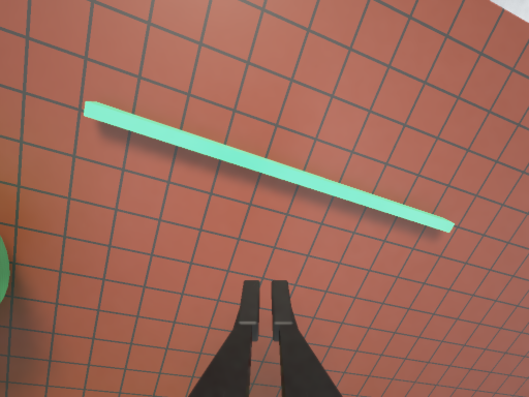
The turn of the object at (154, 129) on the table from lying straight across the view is 19°.
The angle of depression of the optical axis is 70°.
